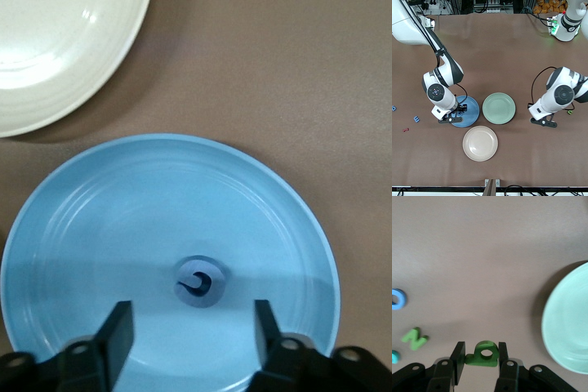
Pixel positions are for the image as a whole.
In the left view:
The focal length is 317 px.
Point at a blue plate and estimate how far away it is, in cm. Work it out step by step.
Location: (98, 245)
Edges: (1, 262), (335, 262)
Apparent size = 335 - 1 = 334 px
Real size ≈ 19.1 cm
Depth = focal length * real size / apparent size = 317 * 19.1 / 334 = 18.1 cm
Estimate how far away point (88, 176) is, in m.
0.178
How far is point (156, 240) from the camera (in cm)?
19.3
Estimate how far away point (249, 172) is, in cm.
17.7
